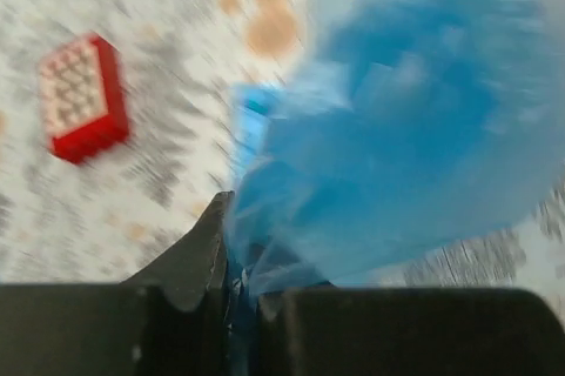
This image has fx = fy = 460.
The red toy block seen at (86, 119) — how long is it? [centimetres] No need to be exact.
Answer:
Around 11 centimetres long.
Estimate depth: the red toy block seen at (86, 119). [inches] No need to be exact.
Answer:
I'd estimate 15 inches.
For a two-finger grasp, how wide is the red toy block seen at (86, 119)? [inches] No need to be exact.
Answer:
About 3 inches.
